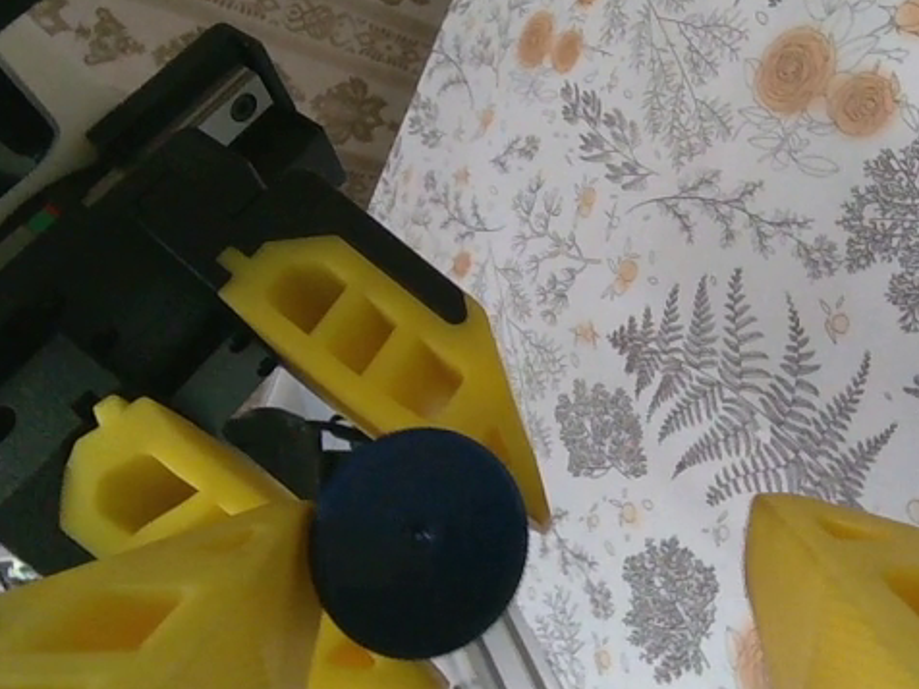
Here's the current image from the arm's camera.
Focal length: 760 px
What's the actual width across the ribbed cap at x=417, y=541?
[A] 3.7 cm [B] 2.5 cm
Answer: B
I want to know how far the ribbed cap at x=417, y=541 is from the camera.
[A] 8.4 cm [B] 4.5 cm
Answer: A
